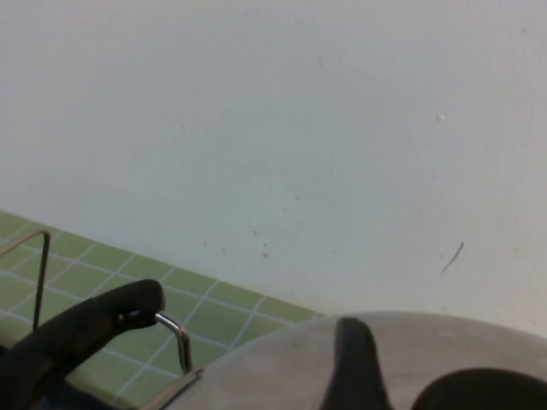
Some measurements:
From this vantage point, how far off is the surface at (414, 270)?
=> 34.1 cm
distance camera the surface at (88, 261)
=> 46.7 cm
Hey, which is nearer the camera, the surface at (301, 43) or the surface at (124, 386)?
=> the surface at (301, 43)
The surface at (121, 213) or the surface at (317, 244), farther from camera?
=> the surface at (121, 213)
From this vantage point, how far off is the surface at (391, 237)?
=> 33.4 cm
